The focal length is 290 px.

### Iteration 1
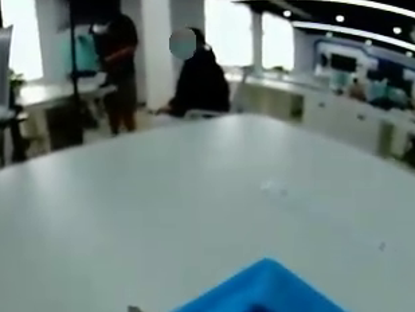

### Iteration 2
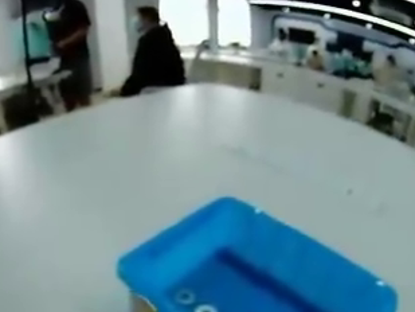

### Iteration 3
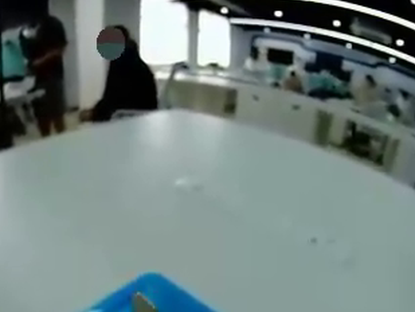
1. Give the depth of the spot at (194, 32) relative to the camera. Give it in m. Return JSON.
{"estimate_m": 5.47}
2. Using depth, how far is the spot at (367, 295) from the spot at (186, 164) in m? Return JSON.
{"estimate_m": 0.40}
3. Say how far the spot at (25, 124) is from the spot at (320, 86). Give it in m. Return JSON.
{"estimate_m": 4.67}
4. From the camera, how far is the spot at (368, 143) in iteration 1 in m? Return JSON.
{"estimate_m": 2.23}
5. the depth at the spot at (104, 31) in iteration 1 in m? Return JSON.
{"estimate_m": 2.08}
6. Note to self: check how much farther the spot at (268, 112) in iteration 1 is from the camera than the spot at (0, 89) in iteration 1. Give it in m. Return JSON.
{"estimate_m": 3.13}
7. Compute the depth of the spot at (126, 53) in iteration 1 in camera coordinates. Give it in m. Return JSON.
{"estimate_m": 2.27}
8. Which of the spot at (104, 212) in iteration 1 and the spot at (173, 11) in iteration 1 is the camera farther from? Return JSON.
{"estimate": "spot at (173, 11) in iteration 1"}
